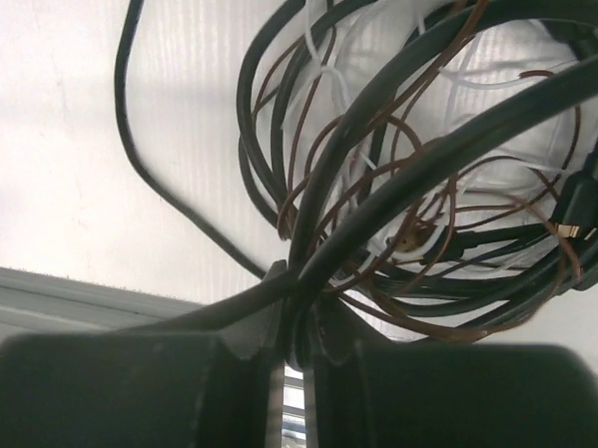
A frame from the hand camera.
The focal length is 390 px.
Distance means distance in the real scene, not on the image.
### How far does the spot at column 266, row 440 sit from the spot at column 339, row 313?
3.3 cm

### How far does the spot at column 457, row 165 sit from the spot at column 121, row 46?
17.9 cm

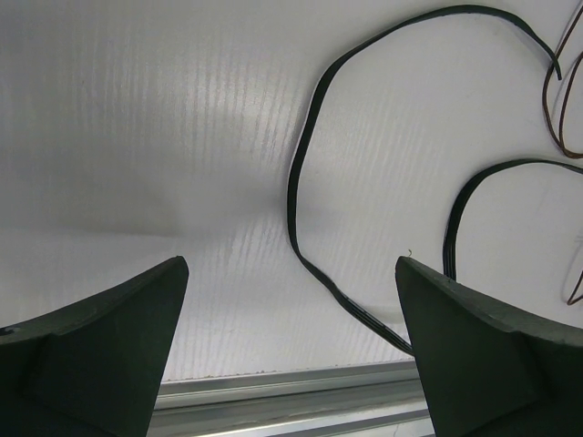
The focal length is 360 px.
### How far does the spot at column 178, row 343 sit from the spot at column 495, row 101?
22.0 cm

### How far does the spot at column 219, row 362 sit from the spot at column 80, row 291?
8.1 cm

